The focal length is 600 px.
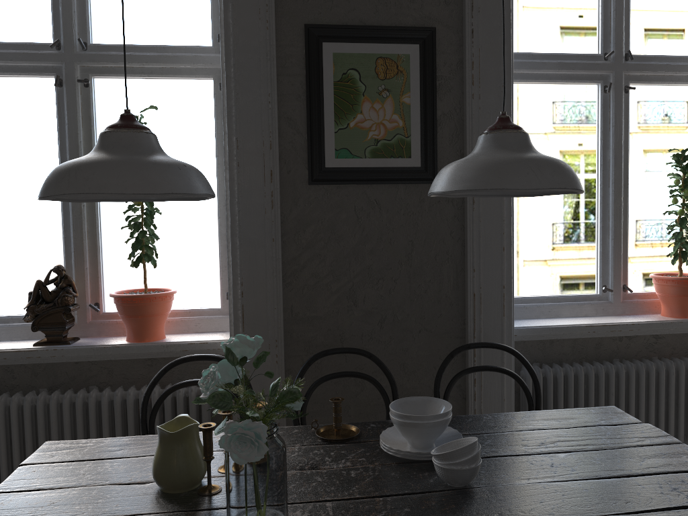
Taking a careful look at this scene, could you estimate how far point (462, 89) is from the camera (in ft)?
7.90

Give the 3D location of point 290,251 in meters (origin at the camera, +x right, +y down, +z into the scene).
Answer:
(-0.31, -0.03, 2.35)

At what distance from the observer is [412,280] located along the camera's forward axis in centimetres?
243

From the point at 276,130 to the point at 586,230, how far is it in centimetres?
524

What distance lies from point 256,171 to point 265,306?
1.71 feet

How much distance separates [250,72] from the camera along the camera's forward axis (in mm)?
2263

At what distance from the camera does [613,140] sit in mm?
2897

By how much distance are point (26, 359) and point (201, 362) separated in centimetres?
68

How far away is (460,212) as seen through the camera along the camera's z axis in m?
2.44

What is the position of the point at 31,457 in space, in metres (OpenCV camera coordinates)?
(-0.98, 0.58, 1.72)

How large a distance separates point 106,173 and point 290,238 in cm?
117

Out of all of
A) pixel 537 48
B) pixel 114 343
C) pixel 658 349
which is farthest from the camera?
pixel 537 48

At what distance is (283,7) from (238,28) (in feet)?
0.65

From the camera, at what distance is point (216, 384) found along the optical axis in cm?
125

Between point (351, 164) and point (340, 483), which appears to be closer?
point (340, 483)

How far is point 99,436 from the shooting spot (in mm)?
2474

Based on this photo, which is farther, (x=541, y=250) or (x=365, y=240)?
(x=541, y=250)

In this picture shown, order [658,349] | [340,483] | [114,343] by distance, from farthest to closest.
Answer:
[658,349] > [114,343] > [340,483]

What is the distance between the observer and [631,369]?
2702 millimetres

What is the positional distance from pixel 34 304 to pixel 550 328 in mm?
2213

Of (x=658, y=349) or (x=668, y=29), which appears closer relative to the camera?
(x=658, y=349)

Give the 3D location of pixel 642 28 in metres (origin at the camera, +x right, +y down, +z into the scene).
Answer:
(3.05, -2.57, 6.65)

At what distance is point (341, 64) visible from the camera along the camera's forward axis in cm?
233
